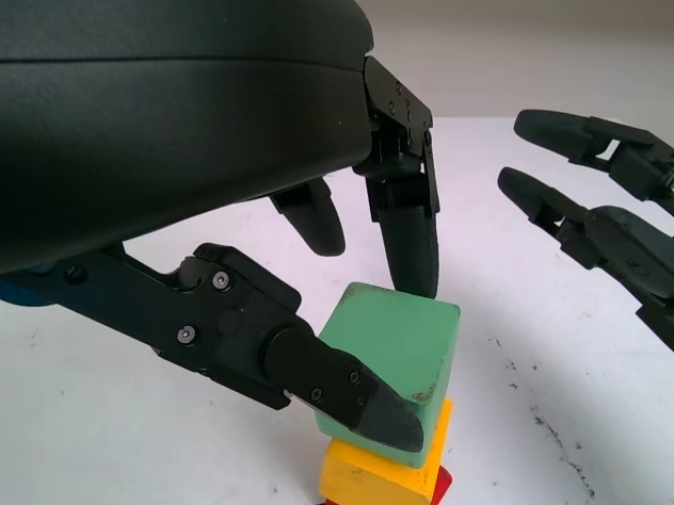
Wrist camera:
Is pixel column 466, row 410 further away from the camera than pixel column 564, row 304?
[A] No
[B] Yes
A
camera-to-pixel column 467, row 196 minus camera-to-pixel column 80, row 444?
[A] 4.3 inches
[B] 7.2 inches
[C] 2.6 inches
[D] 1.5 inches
B
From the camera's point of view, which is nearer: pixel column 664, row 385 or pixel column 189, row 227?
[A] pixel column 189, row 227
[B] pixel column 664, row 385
B
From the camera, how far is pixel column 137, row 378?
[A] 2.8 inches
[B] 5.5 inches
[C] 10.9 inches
C
